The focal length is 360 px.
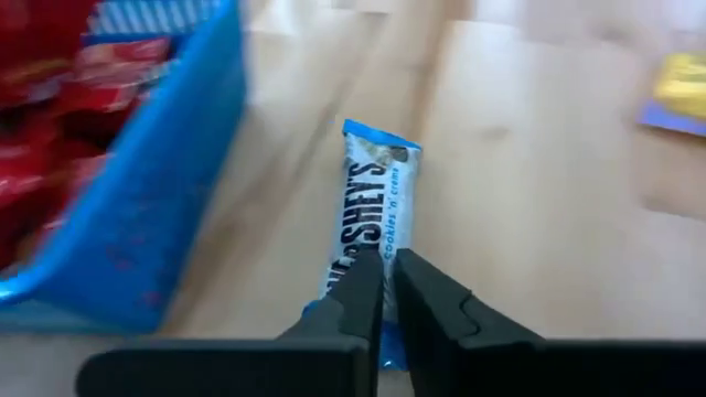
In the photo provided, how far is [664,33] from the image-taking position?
7.18 inches

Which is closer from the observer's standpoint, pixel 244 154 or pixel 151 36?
pixel 244 154

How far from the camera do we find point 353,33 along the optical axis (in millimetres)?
194

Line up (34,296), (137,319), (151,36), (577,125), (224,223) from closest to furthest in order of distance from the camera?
1. (34,296)
2. (137,319)
3. (224,223)
4. (577,125)
5. (151,36)

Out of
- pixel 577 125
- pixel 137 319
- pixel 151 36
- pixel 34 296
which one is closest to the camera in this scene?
pixel 34 296

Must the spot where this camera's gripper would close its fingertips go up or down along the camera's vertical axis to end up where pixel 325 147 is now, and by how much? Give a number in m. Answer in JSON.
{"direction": "up", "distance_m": 0.041}

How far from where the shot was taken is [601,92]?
15.6cm

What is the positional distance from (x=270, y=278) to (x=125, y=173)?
1.89 inches

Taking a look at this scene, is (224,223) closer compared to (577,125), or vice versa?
(224,223)

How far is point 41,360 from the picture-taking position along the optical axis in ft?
0.316

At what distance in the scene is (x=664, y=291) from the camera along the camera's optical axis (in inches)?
3.96

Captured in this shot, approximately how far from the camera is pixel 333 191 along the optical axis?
0.418 feet

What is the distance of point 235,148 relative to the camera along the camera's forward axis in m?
0.144

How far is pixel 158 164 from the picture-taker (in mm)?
97

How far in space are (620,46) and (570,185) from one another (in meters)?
0.106

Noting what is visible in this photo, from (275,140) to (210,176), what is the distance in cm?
3.0

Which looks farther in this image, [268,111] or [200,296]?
[268,111]

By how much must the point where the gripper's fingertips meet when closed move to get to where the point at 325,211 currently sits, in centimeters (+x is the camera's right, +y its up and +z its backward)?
(-2.0, 1.6, -1.3)

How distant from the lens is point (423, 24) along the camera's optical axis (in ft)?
0.647

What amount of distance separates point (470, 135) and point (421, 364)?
0.317ft

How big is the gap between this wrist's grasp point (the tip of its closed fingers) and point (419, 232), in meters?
0.015

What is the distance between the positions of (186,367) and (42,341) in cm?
9.9

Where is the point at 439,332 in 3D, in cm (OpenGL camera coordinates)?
(1.5, -2.3, -6.3)

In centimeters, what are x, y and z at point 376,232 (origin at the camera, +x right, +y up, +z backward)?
(0.6, -0.9, -10.5)

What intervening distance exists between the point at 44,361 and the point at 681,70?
26.3cm

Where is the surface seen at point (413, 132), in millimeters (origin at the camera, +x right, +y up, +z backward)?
(23, 28, -144)

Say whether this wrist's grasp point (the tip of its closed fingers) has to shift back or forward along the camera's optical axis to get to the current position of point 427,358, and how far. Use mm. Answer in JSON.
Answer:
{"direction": "back", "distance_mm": 38}
